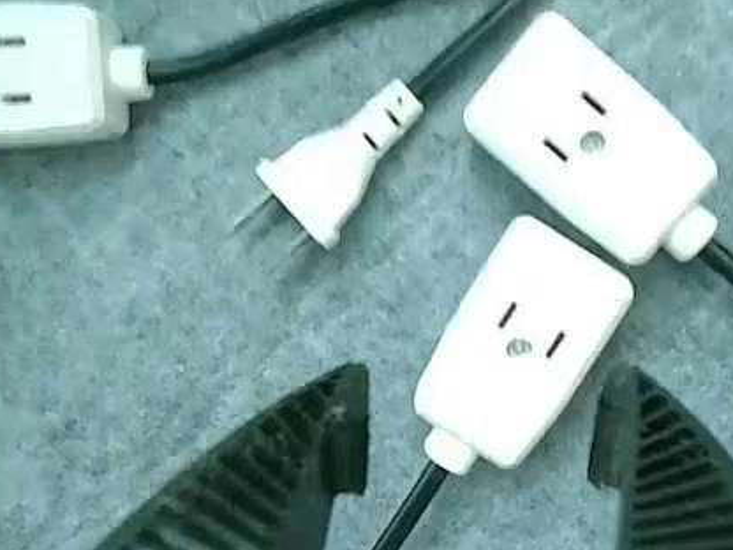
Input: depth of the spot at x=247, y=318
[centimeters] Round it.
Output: about 21 cm
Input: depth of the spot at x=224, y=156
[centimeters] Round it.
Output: about 20 cm
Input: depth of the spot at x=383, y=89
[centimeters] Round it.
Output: about 19 cm
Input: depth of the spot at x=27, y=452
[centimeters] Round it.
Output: about 22 cm
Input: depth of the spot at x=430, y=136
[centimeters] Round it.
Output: about 20 cm
